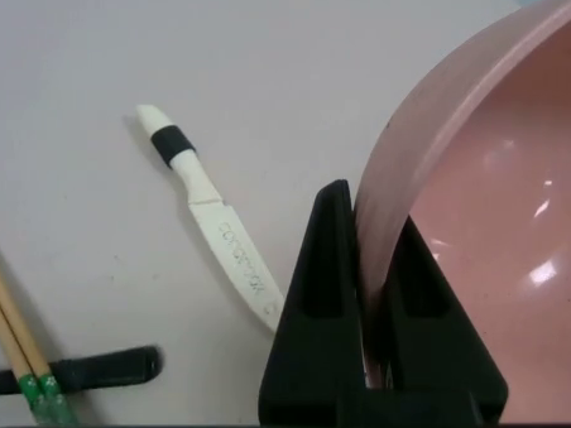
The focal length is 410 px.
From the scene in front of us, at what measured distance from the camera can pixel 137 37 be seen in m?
0.391

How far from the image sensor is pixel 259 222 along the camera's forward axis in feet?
0.992

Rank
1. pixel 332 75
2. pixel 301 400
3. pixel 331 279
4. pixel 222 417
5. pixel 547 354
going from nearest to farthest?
pixel 301 400 < pixel 331 279 < pixel 547 354 < pixel 222 417 < pixel 332 75

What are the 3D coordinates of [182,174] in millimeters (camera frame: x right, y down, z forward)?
(-71, -27, 301)

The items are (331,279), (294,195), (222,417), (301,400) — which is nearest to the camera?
(301,400)

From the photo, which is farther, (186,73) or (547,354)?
(186,73)

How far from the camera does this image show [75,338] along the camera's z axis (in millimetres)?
240

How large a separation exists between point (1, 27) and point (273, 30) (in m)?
0.232

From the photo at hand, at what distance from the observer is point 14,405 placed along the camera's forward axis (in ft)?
0.716

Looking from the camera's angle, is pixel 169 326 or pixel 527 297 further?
pixel 169 326

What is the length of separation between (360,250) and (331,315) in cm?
1.6

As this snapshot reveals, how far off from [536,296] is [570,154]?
5.3 cm

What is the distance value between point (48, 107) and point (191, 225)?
5.70 inches

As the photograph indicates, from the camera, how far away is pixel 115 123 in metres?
0.331

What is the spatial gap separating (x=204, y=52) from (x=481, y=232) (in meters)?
0.331

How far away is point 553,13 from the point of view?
69mm

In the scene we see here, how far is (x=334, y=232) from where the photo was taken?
0.096m

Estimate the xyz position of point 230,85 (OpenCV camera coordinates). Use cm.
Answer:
(-4.8, -11.4, 37.7)

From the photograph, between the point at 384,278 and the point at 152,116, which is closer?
the point at 384,278

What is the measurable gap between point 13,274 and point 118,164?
0.096 metres

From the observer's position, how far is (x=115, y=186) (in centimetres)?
29.9

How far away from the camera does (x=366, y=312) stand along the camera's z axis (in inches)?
3.32

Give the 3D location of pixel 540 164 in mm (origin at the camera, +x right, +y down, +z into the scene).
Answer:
(88, -17, 136)
